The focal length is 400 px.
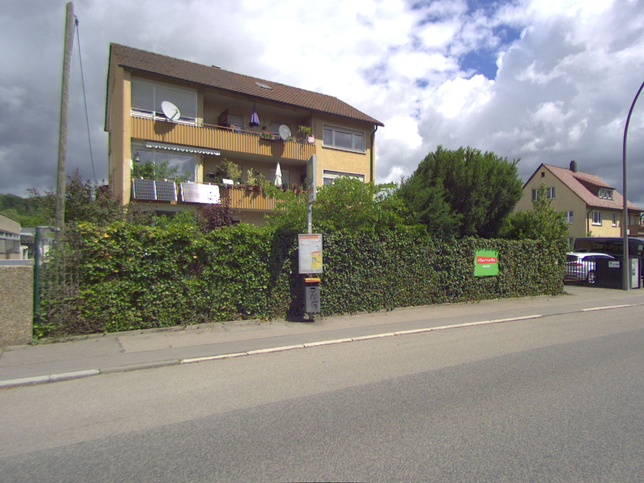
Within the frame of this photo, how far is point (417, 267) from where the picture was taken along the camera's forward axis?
1083cm

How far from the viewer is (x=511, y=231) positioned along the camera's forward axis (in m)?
14.9

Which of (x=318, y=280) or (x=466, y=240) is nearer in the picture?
(x=318, y=280)

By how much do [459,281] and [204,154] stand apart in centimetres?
1482

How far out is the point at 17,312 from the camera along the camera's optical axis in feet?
20.9

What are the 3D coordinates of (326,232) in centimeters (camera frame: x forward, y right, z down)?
(967, 11, -22)

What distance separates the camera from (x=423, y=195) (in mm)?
11357

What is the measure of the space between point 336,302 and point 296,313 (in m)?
1.13

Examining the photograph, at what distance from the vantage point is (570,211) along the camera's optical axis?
4211cm

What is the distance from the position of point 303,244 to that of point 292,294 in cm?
110

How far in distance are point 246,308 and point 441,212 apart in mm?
6288

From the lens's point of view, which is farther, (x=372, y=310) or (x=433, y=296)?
(x=433, y=296)

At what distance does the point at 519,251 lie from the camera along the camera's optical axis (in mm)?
13234

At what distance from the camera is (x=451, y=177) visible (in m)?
11.7

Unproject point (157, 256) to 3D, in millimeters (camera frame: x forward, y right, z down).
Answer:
(7508, -3085, 271)

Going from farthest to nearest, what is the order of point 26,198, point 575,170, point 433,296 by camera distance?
1. point 575,170
2. point 26,198
3. point 433,296

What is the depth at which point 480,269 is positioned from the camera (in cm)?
1229

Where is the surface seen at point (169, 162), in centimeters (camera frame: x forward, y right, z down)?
(1915, -732, -365)

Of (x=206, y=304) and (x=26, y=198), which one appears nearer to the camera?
(x=206, y=304)

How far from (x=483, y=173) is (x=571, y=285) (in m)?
7.86

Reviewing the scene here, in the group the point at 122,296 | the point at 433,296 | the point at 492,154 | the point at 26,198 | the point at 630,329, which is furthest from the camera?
the point at 26,198

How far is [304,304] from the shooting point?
335 inches

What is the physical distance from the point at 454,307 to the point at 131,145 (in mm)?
15393
